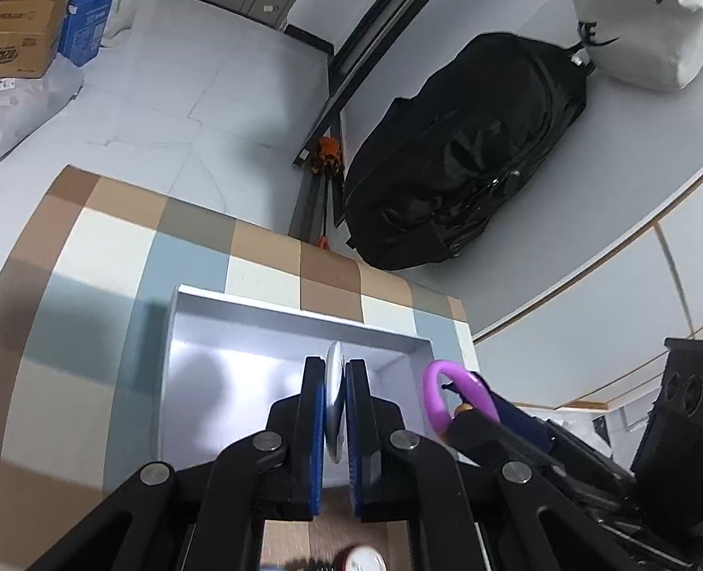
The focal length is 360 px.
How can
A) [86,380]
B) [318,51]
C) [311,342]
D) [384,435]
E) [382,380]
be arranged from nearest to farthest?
[384,435] < [86,380] < [311,342] < [382,380] < [318,51]

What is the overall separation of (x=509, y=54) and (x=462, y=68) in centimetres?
8.6

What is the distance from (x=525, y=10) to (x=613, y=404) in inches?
65.74

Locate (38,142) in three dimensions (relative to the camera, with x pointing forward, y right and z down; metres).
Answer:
(0.597, -0.781, -0.364)

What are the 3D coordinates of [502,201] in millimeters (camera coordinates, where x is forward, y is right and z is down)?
(487, 223, -122)

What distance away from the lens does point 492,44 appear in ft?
1.39

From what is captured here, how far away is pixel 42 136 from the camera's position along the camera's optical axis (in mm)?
610

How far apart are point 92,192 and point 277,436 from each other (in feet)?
0.84

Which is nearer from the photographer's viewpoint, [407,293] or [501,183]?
[407,293]

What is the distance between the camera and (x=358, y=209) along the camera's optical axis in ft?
1.95

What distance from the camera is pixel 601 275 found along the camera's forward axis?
1.365 feet

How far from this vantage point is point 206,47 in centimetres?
126.7

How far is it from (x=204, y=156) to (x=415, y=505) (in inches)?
41.05

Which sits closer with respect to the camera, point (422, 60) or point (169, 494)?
point (169, 494)

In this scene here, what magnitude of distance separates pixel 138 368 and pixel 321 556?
16.6 centimetres

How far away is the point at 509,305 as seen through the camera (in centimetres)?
48.1

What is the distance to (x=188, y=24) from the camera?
1.31 m

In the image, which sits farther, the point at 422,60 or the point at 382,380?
the point at 422,60

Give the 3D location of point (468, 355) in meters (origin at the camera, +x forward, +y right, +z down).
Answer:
(0.380, 0.129, 0.077)

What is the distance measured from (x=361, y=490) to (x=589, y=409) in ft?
5.41

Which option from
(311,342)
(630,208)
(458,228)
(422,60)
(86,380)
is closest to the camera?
(86,380)

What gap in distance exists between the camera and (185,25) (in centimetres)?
129.1

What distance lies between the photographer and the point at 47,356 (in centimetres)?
15.2
